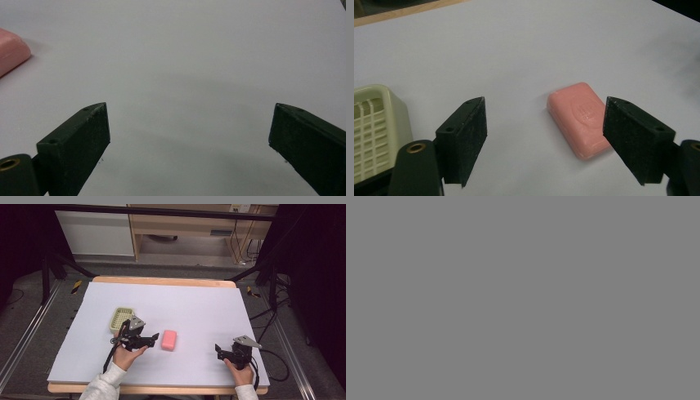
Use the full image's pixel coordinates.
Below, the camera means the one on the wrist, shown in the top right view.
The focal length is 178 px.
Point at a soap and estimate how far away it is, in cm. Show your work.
Pixel: (579, 118)
Edges: (564, 87), (602, 151)
Size in the image = sqrt((602 - 564)^2 + (151 - 87)^2) = 74 px
Actual size: about 7.7 cm
Depth = focal length * actual size / size in the image = 178 * 7.7 / 74 = 18.5 cm
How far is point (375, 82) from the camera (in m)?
0.23
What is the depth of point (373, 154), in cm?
16.0
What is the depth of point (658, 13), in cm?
37.1
